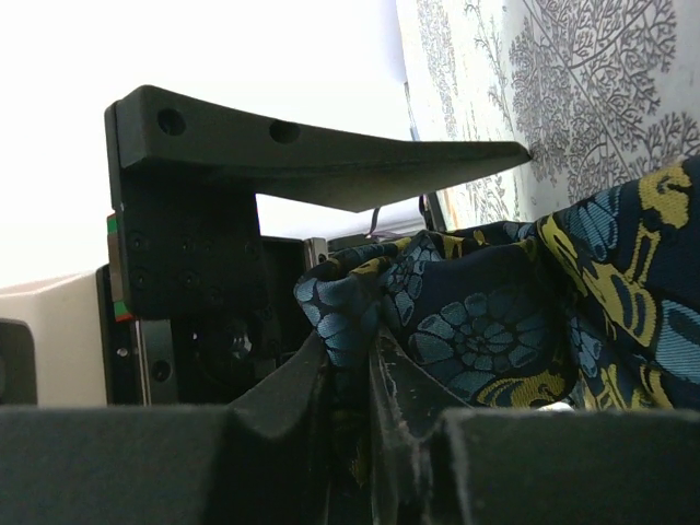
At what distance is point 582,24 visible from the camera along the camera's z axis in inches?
4.05

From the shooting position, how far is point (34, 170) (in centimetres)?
77.1

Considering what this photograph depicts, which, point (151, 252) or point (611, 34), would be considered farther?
point (151, 252)

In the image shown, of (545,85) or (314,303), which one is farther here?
(545,85)

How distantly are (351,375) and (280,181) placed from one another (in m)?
0.066

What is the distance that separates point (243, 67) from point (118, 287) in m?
0.617

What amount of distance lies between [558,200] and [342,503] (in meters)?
0.105

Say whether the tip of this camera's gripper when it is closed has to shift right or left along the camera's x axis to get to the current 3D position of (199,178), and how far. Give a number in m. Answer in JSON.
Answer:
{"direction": "left", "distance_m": 0.045}

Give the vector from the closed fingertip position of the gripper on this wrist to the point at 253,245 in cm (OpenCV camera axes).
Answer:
(-3.4, -2.6, 1.0)

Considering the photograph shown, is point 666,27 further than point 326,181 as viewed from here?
No

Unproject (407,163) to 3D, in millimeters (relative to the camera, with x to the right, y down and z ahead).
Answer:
(18, -31, 150)

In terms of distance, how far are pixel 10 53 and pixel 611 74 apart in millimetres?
778

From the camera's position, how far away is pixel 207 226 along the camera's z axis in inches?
5.74

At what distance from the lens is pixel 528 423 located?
33 millimetres

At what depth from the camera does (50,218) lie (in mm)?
847

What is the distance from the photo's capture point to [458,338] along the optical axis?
12.1 centimetres

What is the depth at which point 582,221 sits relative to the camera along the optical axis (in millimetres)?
94

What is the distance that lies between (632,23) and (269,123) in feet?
0.313

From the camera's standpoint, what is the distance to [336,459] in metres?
0.112

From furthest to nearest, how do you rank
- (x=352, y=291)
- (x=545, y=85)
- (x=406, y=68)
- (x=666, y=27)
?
1. (x=406, y=68)
2. (x=545, y=85)
3. (x=352, y=291)
4. (x=666, y=27)

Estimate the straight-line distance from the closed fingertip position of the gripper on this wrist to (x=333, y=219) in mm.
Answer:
567

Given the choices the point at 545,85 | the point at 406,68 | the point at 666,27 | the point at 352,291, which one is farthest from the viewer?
the point at 406,68

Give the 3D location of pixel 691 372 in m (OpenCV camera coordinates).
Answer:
(0.054, 0.017, 0.073)

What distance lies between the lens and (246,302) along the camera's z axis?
152 millimetres

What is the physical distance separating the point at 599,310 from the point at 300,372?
0.213ft

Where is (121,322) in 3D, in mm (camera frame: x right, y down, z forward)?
(-63, 16, 130)

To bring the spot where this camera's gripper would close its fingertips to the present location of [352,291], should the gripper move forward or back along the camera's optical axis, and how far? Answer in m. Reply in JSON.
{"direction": "back", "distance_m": 0.037}
